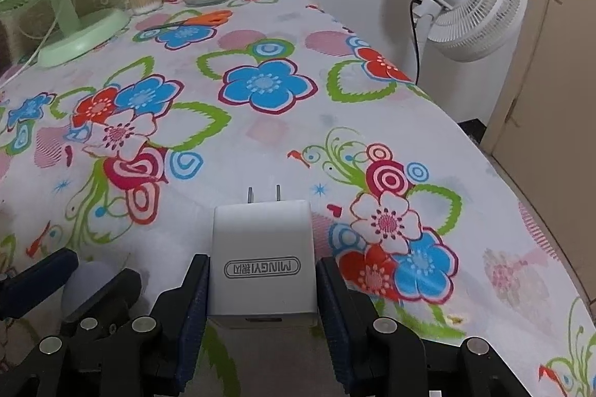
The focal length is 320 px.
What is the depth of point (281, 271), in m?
0.109
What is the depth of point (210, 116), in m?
0.237
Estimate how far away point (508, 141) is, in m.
0.971
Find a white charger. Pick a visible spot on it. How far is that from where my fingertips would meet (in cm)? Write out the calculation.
Where the fingertips would meet: pixel (266, 272), depth ~ 12.9 cm
White charger: pixel (262, 260), depth ~ 11.2 cm
Forward = object depth - fingertip depth = 11.2 - 12.9 = -1.7 cm
Right of the fingertips ~ -0.2 cm
Down from the fingertips ~ -0.9 cm
Straight-line distance = sqrt(forward**2 + right**2 + down**2) = sqrt((-1.7)**2 + (-0.2)**2 + (-0.9)**2) = 1.9 cm
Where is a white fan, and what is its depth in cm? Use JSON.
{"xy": [474, 5], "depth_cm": 42.5}
